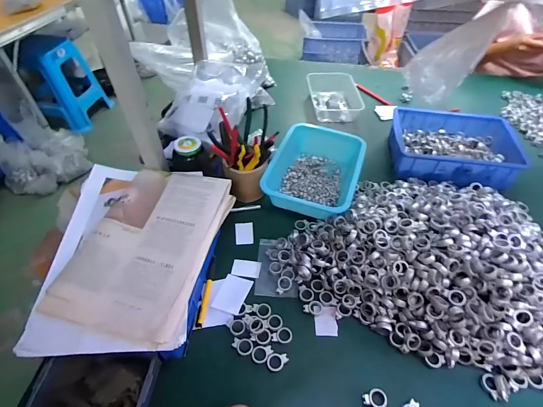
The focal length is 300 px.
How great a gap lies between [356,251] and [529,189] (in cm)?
66.9

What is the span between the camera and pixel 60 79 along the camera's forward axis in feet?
6.39

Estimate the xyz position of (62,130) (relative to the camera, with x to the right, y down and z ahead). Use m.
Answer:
(-1.332, -0.461, 1.970)

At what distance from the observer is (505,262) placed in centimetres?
48.8

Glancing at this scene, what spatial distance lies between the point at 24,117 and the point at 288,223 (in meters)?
1.88

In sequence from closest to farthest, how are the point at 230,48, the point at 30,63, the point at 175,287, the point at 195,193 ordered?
the point at 175,287, the point at 195,193, the point at 230,48, the point at 30,63

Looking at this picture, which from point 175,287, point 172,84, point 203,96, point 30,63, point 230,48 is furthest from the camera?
point 30,63

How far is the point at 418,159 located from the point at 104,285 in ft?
2.27

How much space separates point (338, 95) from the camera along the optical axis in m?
1.01

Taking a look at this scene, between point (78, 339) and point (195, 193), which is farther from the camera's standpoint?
point (195, 193)

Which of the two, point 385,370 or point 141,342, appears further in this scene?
point 385,370

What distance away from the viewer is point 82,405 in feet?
1.29

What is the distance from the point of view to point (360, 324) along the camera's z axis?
515 mm

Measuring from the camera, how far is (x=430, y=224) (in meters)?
0.55

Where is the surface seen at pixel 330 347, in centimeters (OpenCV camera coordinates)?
(9.7, 23.9, 48.9)

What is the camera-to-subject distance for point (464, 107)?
1.05m

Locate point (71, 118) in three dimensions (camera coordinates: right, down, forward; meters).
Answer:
(-1.335, -0.565, 2.061)

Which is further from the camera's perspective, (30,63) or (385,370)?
(30,63)

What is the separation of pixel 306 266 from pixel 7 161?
2.10 meters

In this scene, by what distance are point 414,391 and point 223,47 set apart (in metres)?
1.00

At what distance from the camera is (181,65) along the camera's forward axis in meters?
0.83

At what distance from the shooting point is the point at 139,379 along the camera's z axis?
16.42 inches

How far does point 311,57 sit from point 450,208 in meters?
2.37
